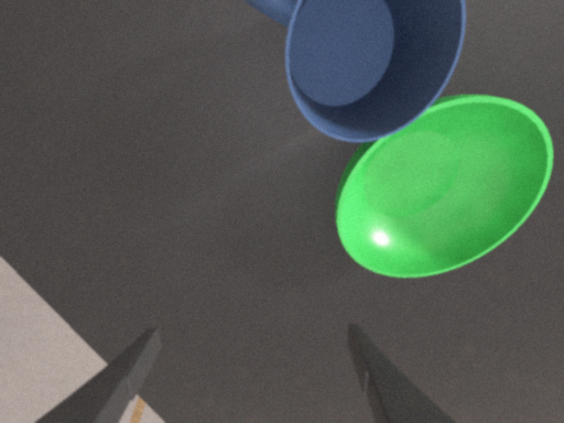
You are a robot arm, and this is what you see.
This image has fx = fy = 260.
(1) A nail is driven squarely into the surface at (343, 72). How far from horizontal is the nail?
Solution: 90°.
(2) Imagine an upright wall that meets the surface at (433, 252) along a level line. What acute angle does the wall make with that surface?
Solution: 22°.
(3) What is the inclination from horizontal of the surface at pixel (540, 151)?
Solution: 86°.
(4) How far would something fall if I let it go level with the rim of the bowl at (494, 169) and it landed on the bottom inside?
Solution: 52 mm.
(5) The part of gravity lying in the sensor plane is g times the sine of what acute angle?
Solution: 34°.
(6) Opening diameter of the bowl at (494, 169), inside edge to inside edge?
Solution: 162 mm.
